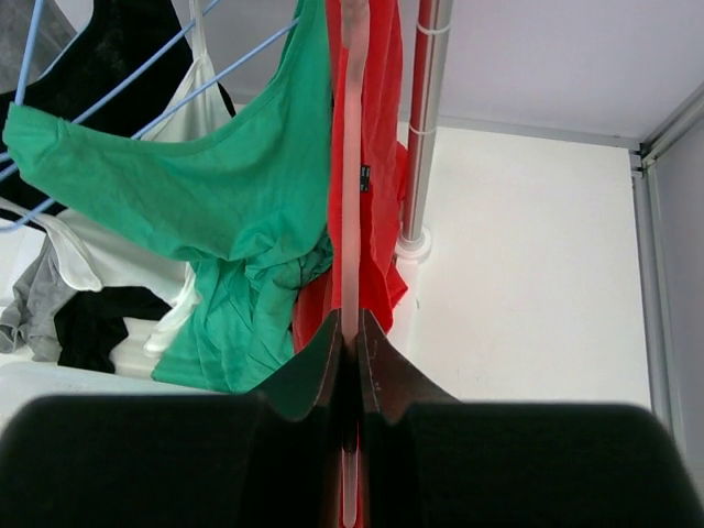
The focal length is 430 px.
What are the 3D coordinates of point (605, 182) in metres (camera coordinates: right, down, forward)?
(0.372, -0.129, 0.628)

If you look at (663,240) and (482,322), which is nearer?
(482,322)

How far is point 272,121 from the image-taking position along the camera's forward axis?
389 mm

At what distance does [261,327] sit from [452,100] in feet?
1.451

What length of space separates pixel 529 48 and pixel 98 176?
1.723 ft

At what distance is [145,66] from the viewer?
35.7cm

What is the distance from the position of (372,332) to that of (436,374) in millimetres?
441

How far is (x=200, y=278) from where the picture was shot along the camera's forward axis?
19.85 inches

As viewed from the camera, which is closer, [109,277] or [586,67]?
[109,277]

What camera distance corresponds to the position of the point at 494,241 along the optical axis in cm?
59.6

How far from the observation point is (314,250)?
0.488 meters

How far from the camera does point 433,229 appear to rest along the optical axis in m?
0.604

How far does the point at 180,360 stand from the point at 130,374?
8.0 cm

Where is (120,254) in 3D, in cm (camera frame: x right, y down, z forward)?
(-22.1, -1.4, 40.4)

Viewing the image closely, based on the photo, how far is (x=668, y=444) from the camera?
0.105 feet

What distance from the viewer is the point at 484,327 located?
1.815 ft
